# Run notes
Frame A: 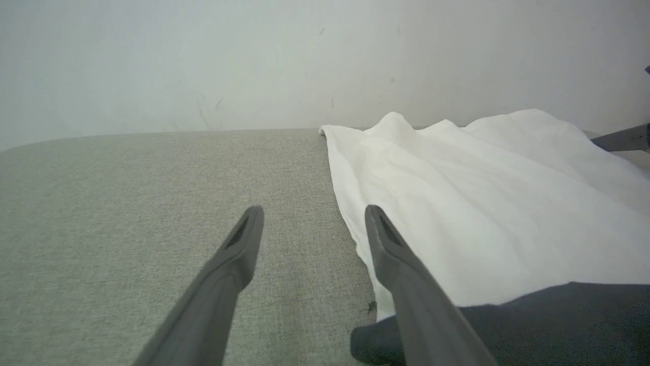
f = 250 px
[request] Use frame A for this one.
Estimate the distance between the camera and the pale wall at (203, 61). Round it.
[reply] About 45 cm from the camera.
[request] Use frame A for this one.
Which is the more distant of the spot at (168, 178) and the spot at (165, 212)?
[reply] The farther one is the spot at (168, 178).
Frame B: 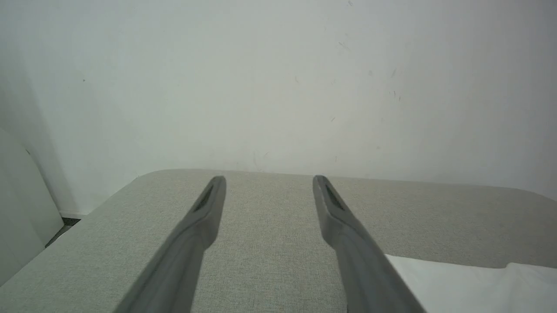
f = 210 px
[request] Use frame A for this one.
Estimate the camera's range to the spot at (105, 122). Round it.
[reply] It's roughly 48 cm from the lens.
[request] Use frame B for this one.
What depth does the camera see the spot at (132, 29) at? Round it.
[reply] It's roughly 58 cm from the lens.
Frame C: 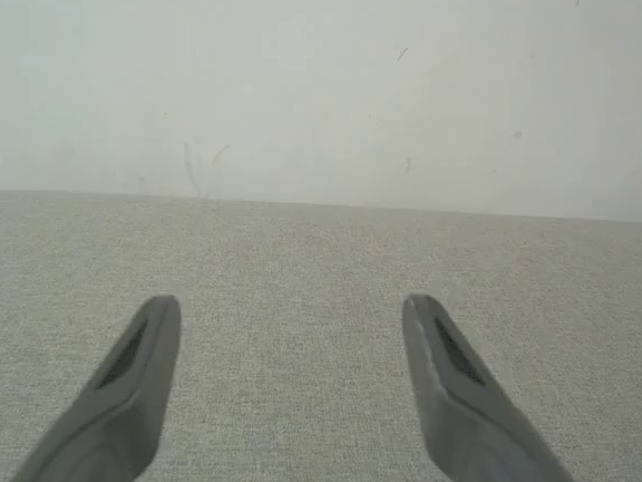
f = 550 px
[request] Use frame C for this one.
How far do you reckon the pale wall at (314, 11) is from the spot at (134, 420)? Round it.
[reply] Roughly 57 cm.
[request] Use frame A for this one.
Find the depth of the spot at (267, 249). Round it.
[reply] 17 cm from the camera.
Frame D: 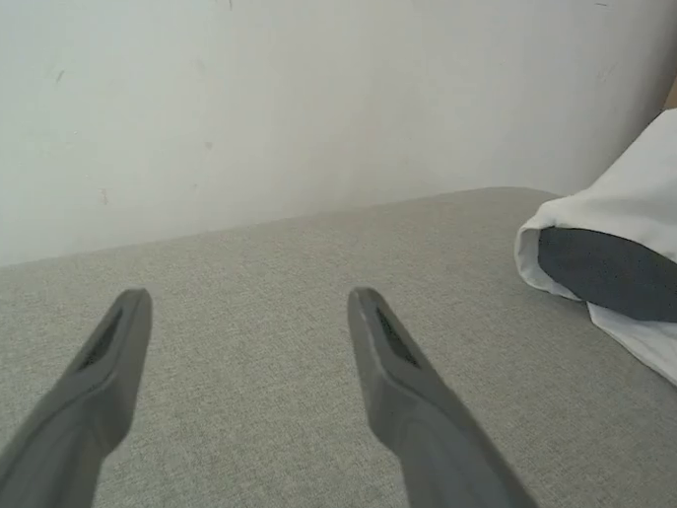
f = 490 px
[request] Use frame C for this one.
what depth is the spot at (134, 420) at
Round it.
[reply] Around 8 cm.
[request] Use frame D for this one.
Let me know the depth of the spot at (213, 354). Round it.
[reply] It's 27 cm away.
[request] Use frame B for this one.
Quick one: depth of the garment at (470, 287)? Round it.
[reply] Its depth is about 25 cm.
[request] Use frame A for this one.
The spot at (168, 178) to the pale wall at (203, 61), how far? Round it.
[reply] approx 30 cm
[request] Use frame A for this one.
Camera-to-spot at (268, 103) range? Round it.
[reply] Maybe 51 cm.
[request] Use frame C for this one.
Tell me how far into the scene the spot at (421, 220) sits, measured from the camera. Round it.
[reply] Its depth is about 49 cm.
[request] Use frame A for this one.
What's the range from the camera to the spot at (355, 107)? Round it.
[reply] 55 cm, roughly.
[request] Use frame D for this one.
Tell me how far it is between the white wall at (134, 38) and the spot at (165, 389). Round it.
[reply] Just about 37 cm.
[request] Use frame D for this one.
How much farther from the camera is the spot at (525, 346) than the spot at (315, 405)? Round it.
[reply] Roughly 7 cm farther from the camera.
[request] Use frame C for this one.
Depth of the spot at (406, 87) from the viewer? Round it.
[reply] That's 63 cm.
